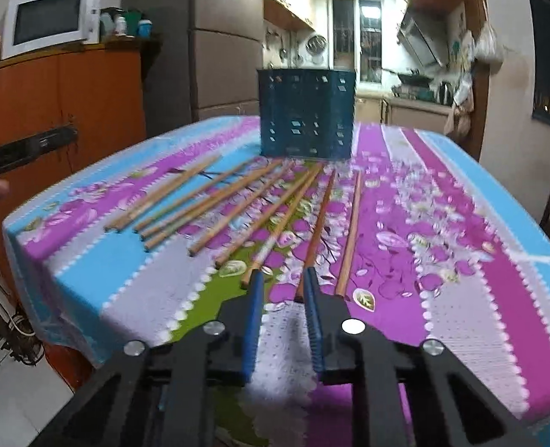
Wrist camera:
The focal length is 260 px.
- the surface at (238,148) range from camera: 0.460 meters.
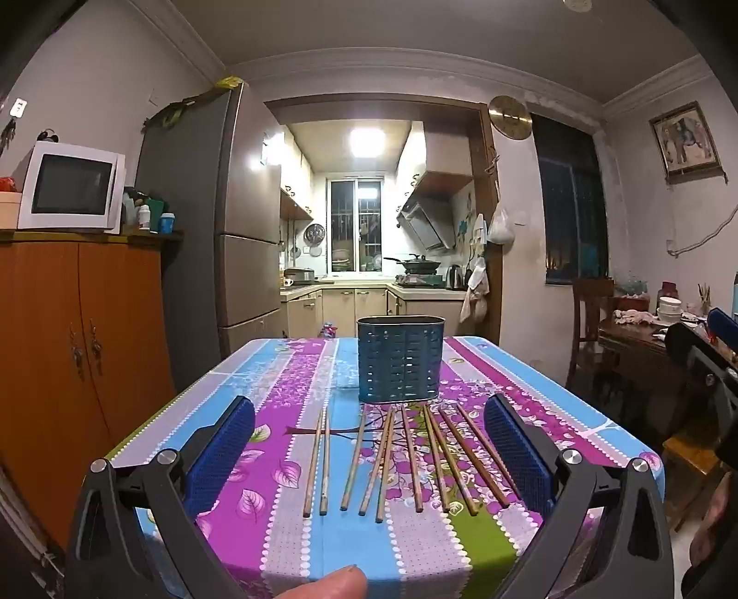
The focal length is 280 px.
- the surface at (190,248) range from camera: 0.936 meters.
